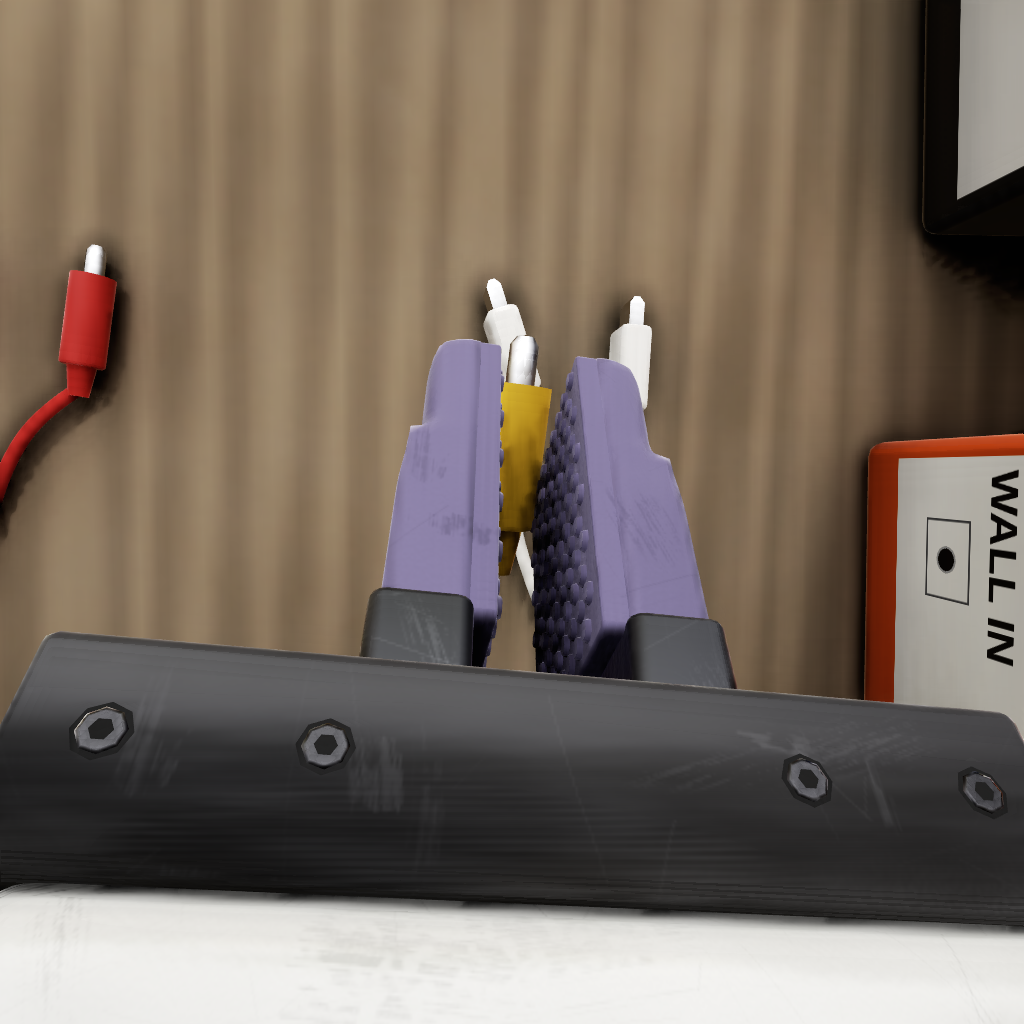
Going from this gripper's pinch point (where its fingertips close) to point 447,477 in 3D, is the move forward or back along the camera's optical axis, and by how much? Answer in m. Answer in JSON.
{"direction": "back", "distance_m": 0.038}

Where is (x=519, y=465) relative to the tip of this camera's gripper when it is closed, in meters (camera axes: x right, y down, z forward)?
(0.000, 0.005, 0.002)

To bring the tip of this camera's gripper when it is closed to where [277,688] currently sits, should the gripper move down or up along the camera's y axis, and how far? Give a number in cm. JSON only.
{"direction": "down", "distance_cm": 2.9}

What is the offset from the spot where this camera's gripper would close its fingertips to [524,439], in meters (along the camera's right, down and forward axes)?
(0.001, 0.001, 0.002)

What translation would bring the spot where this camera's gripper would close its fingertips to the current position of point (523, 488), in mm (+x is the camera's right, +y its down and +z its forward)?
(1, 10, 3)

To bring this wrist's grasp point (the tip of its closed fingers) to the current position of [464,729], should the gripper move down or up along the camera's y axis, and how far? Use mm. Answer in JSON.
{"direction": "down", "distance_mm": 33}

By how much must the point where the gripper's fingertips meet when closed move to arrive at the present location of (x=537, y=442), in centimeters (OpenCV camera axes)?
(0.4, 0.1, 0.4)

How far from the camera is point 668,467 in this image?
102 millimetres

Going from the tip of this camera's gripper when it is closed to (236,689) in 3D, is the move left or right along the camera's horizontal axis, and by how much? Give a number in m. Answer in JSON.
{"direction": "left", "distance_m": 0.025}

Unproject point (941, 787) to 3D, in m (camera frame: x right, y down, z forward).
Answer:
(0.040, 0.026, 0.068)

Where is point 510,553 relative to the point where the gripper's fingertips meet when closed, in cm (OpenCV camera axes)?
(-0.1, 2.2, 0.8)

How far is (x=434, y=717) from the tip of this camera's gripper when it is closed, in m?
0.074

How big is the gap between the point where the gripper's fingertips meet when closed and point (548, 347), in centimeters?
11.9

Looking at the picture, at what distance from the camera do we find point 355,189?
0.232m

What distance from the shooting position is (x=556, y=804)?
61mm

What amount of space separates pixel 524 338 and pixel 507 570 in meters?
0.044

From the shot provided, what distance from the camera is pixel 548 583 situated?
116mm

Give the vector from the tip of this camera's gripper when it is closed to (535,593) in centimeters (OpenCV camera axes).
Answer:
(0.3, 2.8, -0.4)
